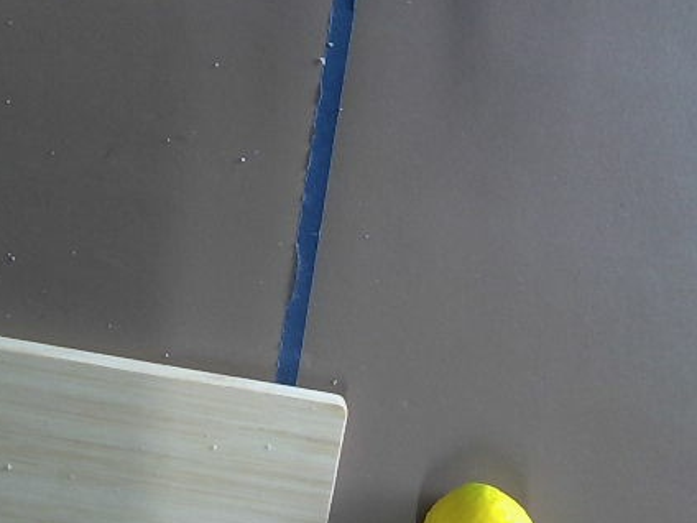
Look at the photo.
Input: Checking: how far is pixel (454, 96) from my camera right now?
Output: The camera is 34.2 centimeters from pixel (454, 96).
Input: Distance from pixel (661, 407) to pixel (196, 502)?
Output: 22.1 centimeters or so.
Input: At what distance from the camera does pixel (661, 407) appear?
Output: Maybe 36.6 centimeters.
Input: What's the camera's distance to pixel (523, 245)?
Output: It's roughly 35.2 centimeters from the lens.
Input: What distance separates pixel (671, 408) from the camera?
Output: Somewhere near 36.7 centimeters.
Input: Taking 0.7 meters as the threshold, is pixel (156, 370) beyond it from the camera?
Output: Nope
